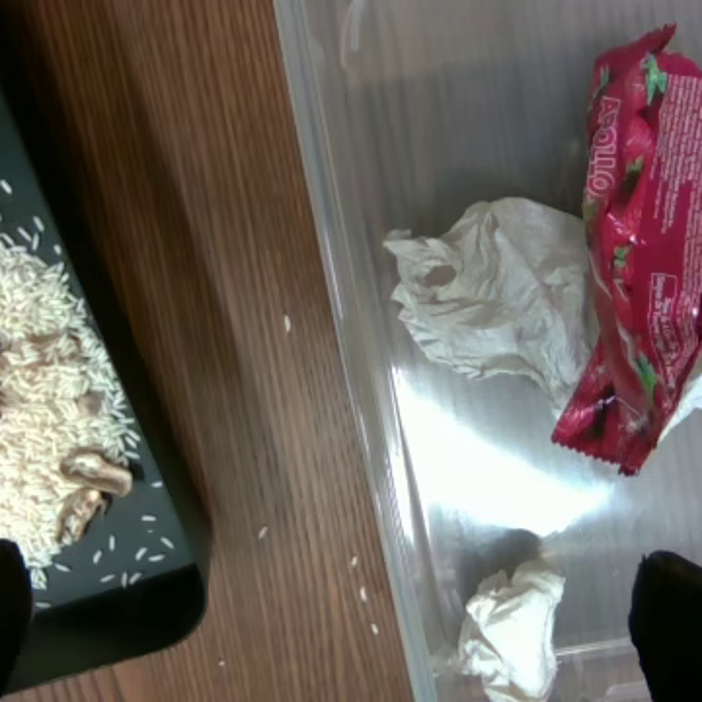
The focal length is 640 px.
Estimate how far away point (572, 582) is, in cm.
26.6
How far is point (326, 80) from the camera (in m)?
0.234
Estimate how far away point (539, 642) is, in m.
0.239
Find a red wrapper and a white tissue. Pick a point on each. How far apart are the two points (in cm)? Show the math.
Red wrapper: at (671, 135), depth ≈ 19.3 cm
White tissue: at (507, 654), depth ≈ 24.0 cm
Offset across the image ≈ 18.5 cm
Depth offset = 24.0 − 19.3 = 4.7 cm
Total distance = √(offset across the image² + depth offset²) = √(18.5² + 4.7²) = 19.1 cm
